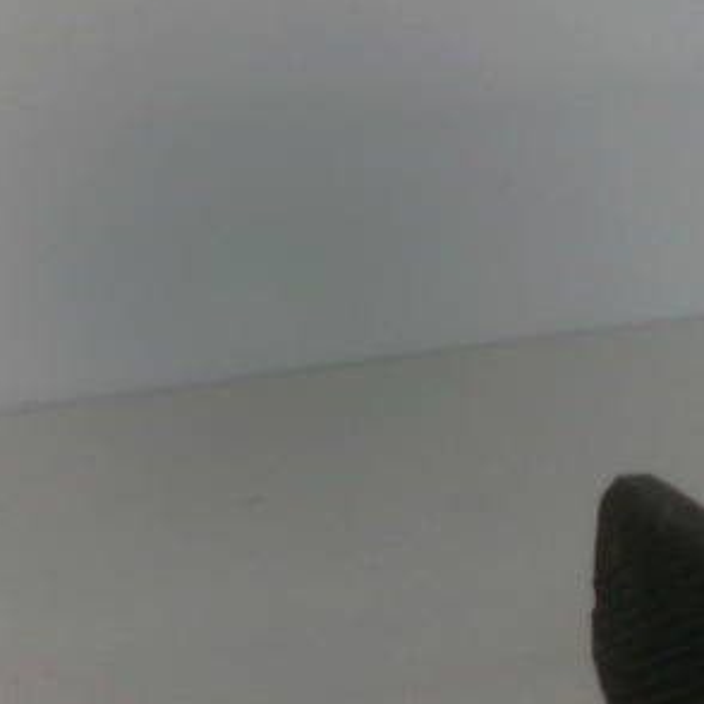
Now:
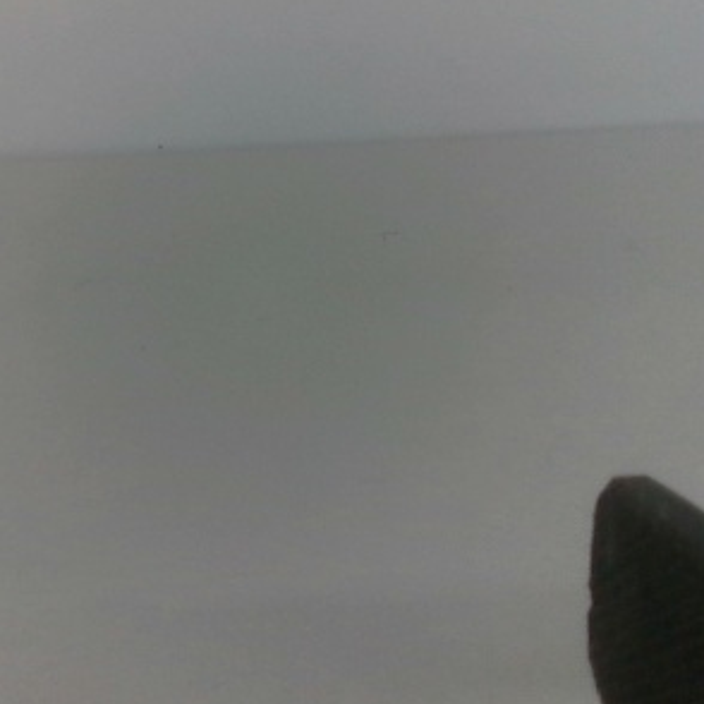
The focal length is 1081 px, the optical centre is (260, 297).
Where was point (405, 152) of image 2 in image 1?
[265, 395]
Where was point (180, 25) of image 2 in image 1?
[37, 295]
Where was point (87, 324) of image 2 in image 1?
out of view
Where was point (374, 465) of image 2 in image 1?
out of view
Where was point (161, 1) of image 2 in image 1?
[17, 275]
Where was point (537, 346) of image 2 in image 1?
[397, 645]
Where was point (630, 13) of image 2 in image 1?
[460, 256]
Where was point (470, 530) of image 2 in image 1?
out of view
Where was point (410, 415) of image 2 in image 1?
out of view
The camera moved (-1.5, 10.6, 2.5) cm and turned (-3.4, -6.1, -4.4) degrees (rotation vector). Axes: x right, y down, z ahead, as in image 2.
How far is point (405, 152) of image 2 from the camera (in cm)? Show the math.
Match in image 1: (265, 395)
Lens distortion: small
Without the rotation = (265, 395) rotated by (3.4, 6.1, 4.4) degrees = (375, 336)
Disparity in y = 336 - 152 = 184 px
Pixels from centre = 336 - 297 = 39 px
Depth = (focal length × move down - pixels from centre × move ahead) / disparity = (1081 × 10.6 - 39 × 2.5) / 184 = (11458.6 - 97.5) / 184 = 11361.1 / 184 = 61.7 cm
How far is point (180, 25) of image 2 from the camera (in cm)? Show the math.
Match in image 1: (37, 295)
Lens distortion: small
Without the rotation = (37, 295) rotated by (3.4, 6.1, 4.4) degrees = (158, 219)
Disparity in y = 219 - 25 = 194 px
Pixels from centre = 219 - 297 = -78 px
Depth = (focal length × move down - pixels from centre × move ahead) / disparity = (1081 × 10.6 - (-78) × 2.5) / 194 = (11458.6 - (-195)) / 194 = 11653.6 / 194 = 60.1 cm
